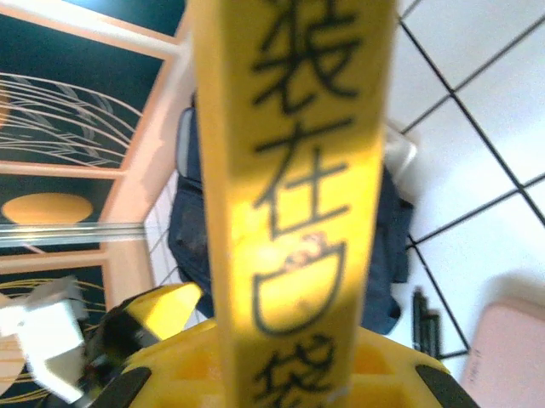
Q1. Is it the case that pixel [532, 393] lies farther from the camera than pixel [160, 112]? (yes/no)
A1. No.

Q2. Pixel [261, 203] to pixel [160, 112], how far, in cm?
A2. Approximately 63.3 centimeters.

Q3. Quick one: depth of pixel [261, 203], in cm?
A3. Approximately 4.9 centimeters.

